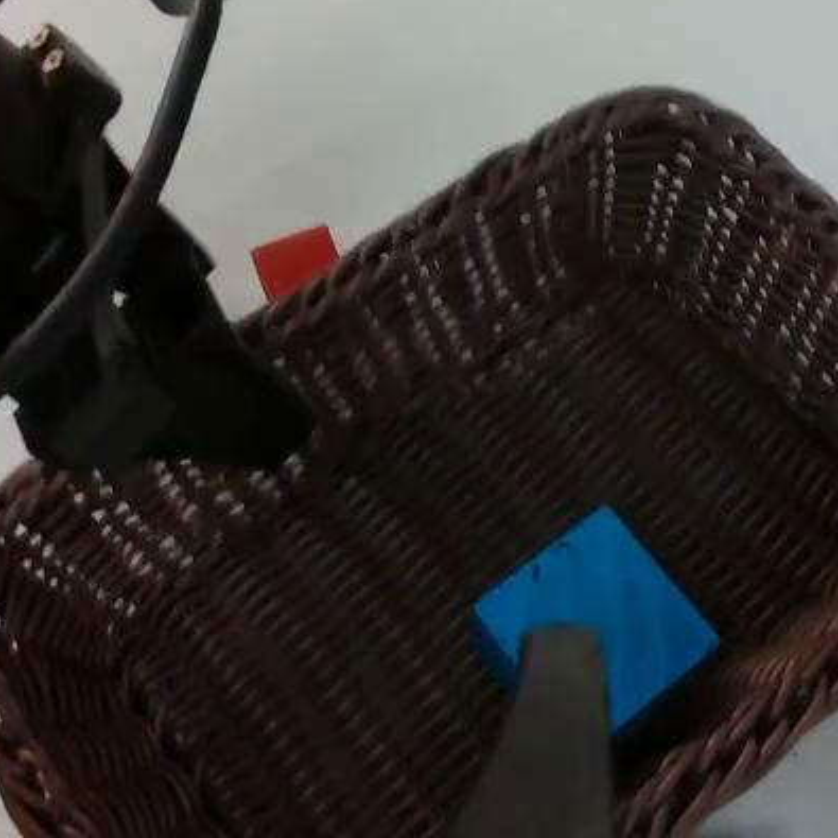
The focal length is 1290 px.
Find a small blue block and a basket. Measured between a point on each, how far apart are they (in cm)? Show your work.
Small blue block: pixel (597, 582), depth ≈ 36.0 cm
Basket: pixel (635, 319), depth ≈ 46.3 cm
Offset across the image ≈ 8.1 cm
Depth offset = 46.3 − 36.0 = 10.3 cm
Straight-line distance = √(offset across the image² + depth offset²) = √(8.1² + 10.3²) = 13.1 cm
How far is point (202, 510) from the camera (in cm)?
41.5
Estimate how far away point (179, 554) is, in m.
0.418
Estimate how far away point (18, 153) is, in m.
0.275
